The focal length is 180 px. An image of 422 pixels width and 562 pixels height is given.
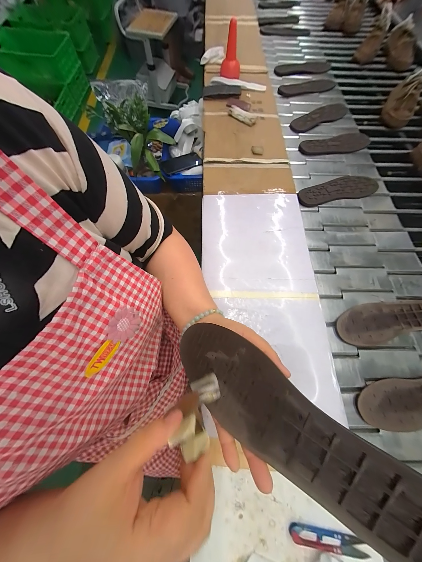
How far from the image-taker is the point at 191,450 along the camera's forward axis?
167 mm

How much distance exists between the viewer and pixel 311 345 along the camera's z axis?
0.354m

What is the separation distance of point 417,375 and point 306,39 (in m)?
1.558

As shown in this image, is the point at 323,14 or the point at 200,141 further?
the point at 323,14

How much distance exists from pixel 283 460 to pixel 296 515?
198mm

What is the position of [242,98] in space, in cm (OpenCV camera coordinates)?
(10.8, -63.3, 63.6)

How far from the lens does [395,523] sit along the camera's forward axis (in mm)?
134

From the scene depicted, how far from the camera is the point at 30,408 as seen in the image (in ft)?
0.512

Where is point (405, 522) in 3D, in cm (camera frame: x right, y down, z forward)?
(14.0, 17.4, 13.2)

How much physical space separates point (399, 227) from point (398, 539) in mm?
639

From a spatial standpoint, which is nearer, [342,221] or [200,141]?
[342,221]

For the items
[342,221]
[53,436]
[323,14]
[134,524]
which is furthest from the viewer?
[323,14]

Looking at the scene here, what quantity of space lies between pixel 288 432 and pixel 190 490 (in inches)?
3.65

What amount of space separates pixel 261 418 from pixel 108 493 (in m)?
0.133

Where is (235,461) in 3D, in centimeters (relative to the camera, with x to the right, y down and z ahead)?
(2.3, 17.3, 17.7)

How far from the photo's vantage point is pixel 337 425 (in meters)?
0.153

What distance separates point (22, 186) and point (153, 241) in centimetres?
16.2

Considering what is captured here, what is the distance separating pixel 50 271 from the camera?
15.4 cm

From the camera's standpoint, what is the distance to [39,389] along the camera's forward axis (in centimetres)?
16.1

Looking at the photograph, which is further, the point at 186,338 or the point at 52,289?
the point at 186,338

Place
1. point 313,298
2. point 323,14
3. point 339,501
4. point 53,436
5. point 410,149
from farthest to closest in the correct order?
point 323,14 → point 410,149 → point 313,298 → point 53,436 → point 339,501

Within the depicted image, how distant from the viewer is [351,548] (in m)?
0.245

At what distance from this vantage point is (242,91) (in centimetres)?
63.4
